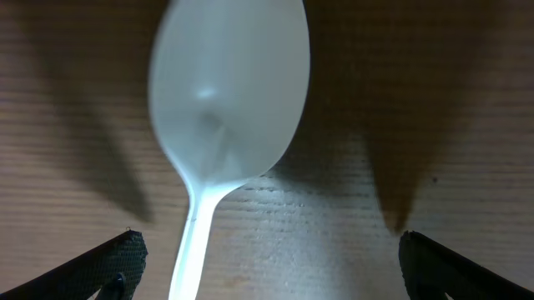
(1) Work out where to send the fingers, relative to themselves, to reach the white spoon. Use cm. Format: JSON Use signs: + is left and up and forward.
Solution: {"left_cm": 0.9, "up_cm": 6.0, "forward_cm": 0.5}
